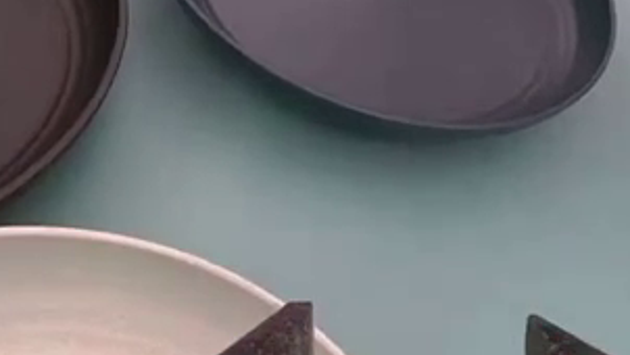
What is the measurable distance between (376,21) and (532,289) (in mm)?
124

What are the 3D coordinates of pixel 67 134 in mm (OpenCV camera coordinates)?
(-69, -12, 195)

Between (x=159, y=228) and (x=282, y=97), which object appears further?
(x=282, y=97)

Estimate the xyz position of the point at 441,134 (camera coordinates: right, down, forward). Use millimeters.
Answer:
(44, -15, 235)

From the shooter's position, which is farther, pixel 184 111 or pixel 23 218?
pixel 184 111

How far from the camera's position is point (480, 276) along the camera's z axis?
0.745 feet

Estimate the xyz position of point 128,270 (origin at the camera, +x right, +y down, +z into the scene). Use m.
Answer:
(-0.048, 0.024, 0.178)

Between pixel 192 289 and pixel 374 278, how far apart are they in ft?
0.213

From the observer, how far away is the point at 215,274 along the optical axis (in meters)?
0.175

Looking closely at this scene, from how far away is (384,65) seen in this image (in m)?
0.267

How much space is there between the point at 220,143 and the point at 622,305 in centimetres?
15.2

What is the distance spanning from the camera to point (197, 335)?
17.9 centimetres

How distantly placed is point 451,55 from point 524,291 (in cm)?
10.4

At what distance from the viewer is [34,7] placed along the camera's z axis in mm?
243

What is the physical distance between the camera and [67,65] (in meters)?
0.230

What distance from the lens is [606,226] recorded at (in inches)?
9.91

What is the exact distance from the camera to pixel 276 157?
0.236 metres

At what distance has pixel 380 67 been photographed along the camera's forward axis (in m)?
0.266

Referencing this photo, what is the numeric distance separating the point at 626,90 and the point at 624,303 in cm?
10.9

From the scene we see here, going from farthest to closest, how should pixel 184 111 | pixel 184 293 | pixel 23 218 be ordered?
pixel 184 111 > pixel 23 218 > pixel 184 293

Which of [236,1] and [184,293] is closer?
[184,293]

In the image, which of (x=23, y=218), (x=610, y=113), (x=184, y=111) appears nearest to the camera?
(x=23, y=218)
